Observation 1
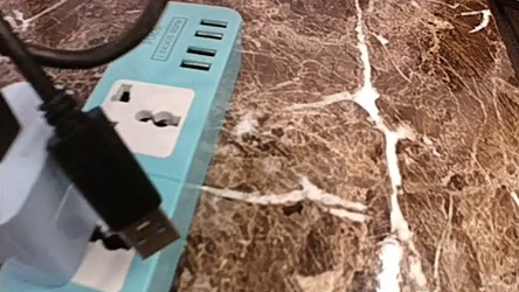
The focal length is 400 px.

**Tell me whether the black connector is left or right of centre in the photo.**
left

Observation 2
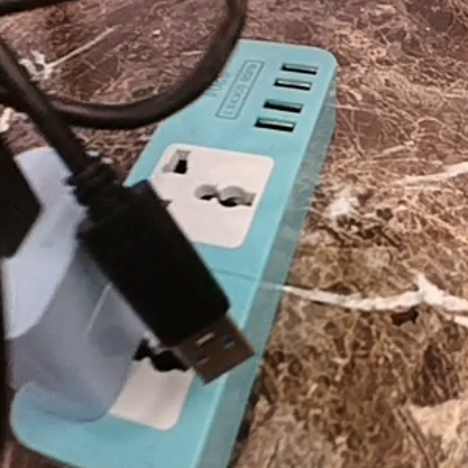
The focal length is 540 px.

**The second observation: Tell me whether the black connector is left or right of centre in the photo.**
left

